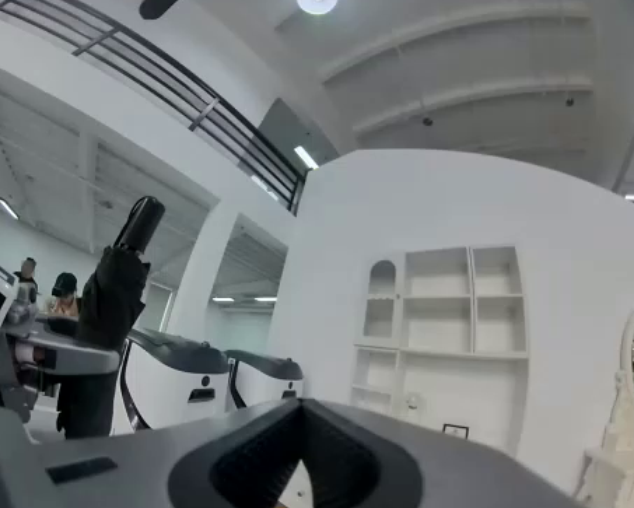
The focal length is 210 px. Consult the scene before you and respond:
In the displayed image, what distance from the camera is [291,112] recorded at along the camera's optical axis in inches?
150.60

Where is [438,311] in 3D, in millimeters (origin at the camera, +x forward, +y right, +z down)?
(1253, 813, 355)

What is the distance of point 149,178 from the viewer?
1.833 metres

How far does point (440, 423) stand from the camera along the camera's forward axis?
0.890 metres

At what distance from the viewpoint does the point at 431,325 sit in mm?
1235

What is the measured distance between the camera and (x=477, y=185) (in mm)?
1520

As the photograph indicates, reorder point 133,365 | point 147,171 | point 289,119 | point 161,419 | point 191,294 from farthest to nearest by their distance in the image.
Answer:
1. point 289,119
2. point 147,171
3. point 191,294
4. point 133,365
5. point 161,419

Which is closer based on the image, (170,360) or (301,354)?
(170,360)

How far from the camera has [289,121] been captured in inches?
157.10

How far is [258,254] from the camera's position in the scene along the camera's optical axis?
3270 mm

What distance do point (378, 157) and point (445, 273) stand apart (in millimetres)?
1660

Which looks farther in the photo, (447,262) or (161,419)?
(447,262)

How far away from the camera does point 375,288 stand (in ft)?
4.403

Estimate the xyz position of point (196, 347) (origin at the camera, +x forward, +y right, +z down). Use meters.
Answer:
(0.835, -0.572, 0.427)

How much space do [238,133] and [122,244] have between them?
2911 millimetres

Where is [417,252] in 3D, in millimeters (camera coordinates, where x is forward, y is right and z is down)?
(1307, 651, -23)

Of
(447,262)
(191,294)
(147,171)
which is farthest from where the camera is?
(147,171)

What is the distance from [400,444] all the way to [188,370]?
0.990m

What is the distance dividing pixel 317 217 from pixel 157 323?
5.601m

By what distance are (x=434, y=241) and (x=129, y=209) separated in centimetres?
357.8

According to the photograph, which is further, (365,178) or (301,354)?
(365,178)

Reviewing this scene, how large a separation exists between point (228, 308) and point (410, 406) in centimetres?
570.6

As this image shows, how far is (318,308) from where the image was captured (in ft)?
6.062
